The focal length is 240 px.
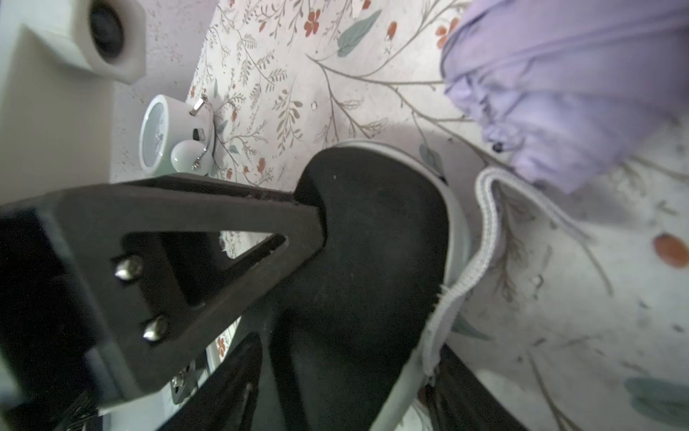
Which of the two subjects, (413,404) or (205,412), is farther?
(413,404)

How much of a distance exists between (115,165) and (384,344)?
592 millimetres

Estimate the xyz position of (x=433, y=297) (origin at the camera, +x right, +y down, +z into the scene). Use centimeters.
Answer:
(2.9, 2.5, 7.5)

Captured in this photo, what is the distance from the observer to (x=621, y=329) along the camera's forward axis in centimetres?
6.7

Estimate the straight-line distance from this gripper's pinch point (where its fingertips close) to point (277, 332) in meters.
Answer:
0.029

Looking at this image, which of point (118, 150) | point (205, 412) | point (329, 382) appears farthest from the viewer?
point (118, 150)

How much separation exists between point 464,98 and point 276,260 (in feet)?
0.264

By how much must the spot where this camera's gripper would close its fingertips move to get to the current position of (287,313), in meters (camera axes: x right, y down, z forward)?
(-0.024, -0.010, 0.007)

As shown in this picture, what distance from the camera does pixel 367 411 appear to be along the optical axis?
0.076m

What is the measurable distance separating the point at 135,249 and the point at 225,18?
32.7cm

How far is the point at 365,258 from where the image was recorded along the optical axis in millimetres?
88

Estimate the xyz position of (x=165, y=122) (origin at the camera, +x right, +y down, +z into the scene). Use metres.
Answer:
(-0.174, -0.081, 0.238)

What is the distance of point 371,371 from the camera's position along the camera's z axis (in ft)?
0.257

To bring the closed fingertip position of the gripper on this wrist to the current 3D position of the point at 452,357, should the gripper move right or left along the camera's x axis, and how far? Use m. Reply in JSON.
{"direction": "right", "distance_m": 0.036}

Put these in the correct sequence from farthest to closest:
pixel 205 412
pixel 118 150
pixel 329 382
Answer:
pixel 118 150 → pixel 329 382 → pixel 205 412

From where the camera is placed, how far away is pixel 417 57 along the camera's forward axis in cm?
11.8

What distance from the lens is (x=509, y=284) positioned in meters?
0.084

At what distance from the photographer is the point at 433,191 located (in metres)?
0.082

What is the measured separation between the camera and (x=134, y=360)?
0.220ft

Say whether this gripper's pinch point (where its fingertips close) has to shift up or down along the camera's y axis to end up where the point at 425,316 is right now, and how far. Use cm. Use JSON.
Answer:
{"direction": "up", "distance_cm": 2.0}

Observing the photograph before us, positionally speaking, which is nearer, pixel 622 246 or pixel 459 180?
pixel 622 246

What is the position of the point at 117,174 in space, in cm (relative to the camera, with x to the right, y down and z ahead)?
(-43.2, -6.5, 46.3)

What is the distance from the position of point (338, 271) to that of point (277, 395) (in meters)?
0.052

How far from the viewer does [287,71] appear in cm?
19.0

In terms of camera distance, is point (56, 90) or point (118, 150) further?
point (118, 150)

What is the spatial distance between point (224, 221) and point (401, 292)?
63 mm

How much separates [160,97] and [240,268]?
256 millimetres
